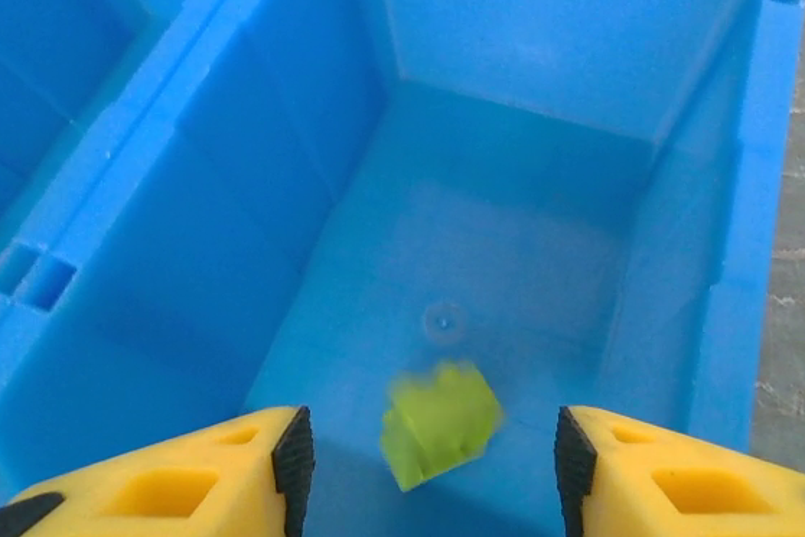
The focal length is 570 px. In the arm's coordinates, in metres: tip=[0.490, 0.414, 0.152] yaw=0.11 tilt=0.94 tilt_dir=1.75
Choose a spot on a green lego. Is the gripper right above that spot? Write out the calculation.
Green lego: at (443, 416)
Spot straight below the gripper: (466, 475)
Offset right in the image ≈ -0.006 m
Offset up in the image ≈ 0.016 m
Image right, in the arm's axes = (cos(yaw), sin(yaw)) = (cos(0.11), sin(0.11)) = (0.994, 0.110)
Image up, in the arm's axes = (-sin(yaw), cos(yaw)) = (-0.110, 0.994)
Move = offset right * image right + offset up * image up = -0.006 * (0.994, 0.110) + 0.016 * (-0.110, 0.994) = (-0.008, 0.015) m
Goal = tip + move = (0.490, 0.414) + (-0.008, 0.015) = (0.482, 0.429) m
Length of the move = sqrt((-0.008)^2 + 0.015^2) = 0.017 m
Lined up (within 0.02 m)? 0.017 < 0.02, so yes
